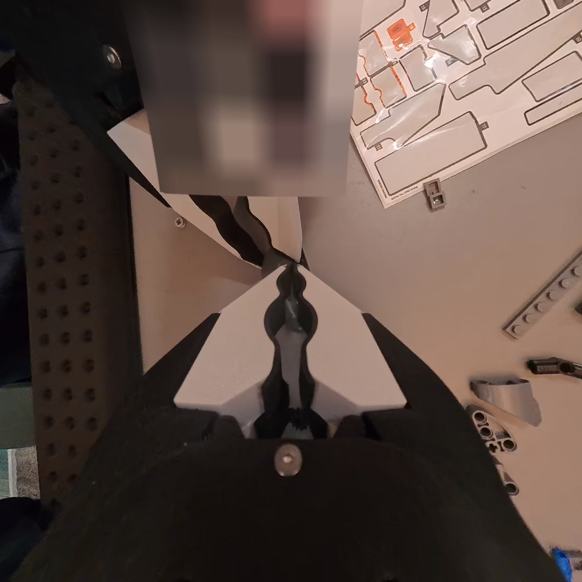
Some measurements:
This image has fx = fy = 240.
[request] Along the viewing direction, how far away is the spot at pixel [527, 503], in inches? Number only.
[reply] 5.1
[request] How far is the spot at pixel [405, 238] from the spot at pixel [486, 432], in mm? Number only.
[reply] 116
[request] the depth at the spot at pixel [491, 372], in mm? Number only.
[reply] 137
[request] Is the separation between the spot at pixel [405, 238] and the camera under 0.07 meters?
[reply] no
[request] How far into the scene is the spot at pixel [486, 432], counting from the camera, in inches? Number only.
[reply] 5.2
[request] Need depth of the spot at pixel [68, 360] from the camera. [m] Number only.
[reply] 0.191
